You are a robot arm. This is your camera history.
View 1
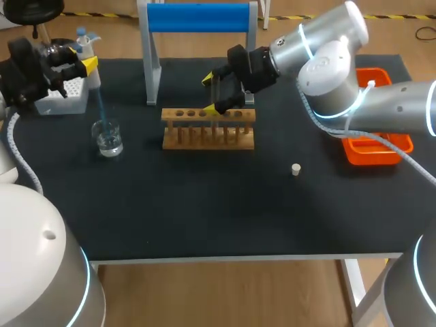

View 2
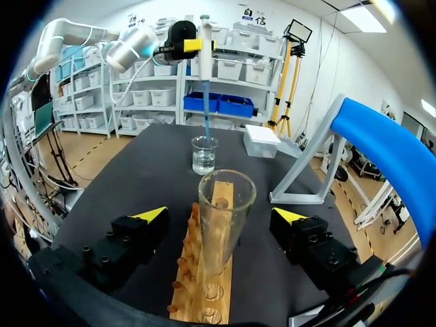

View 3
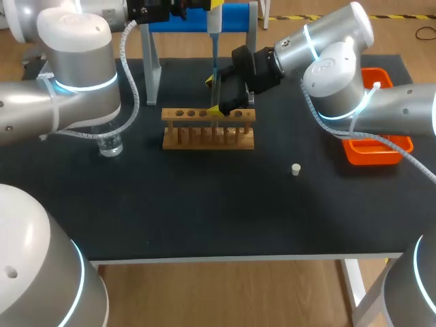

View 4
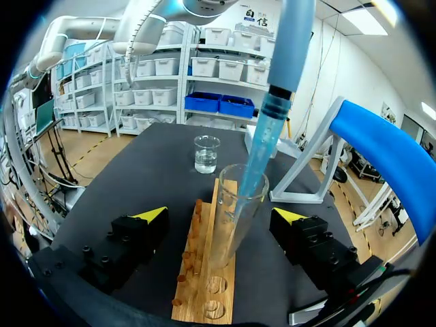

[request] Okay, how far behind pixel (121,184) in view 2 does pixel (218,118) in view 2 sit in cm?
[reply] 180.3 cm
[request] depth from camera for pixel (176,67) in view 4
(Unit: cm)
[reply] 153.1 cm
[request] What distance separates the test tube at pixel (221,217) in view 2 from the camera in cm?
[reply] 6.7 cm
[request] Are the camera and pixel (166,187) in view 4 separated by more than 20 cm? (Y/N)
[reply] Y
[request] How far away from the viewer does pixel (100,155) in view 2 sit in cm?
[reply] 153.7 cm
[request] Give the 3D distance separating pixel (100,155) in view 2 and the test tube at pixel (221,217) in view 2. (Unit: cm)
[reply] 226.8 cm
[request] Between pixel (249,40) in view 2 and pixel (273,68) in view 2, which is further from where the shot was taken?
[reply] pixel (273,68) in view 2
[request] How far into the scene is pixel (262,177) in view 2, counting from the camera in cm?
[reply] 38.6 cm
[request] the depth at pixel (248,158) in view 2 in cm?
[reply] 45.7 cm
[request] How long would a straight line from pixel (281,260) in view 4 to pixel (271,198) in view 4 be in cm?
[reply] 15.3 cm
